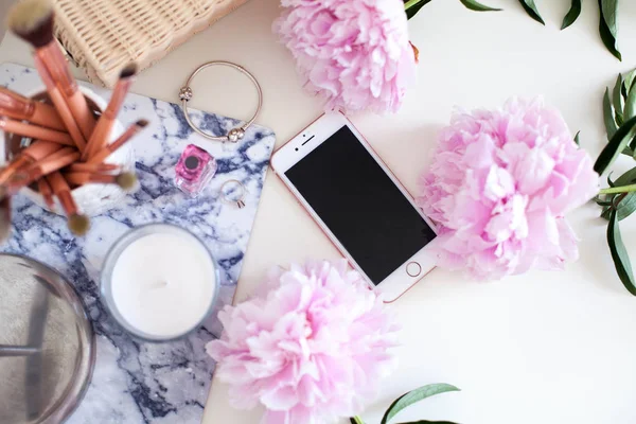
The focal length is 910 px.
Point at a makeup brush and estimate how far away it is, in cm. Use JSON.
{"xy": [110, 112], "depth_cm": 52.7}
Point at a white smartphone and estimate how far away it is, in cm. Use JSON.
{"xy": [358, 202], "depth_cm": 68.8}
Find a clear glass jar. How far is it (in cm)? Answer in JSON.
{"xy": [152, 284], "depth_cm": 62.4}
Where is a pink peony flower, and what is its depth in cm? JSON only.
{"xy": [507, 190], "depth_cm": 59.8}
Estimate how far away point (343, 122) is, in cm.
69.1
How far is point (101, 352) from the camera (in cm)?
65.0
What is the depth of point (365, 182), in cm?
69.2
